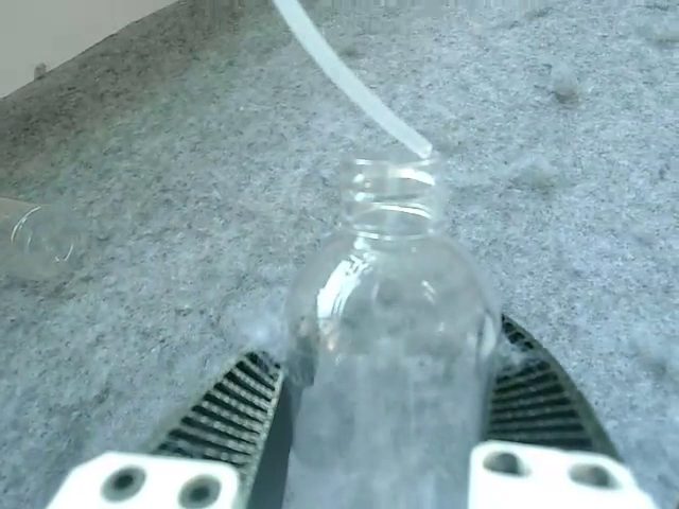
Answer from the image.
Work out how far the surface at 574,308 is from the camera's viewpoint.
Depth: 22.4 cm.
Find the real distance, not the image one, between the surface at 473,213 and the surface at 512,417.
About 18.5 cm apart.
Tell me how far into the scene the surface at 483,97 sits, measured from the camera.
Roughly 33.2 cm from the viewpoint.
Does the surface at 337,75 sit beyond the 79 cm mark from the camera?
No.
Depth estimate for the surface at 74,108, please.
Around 38.9 cm.
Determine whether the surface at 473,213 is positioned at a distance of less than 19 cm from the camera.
No.
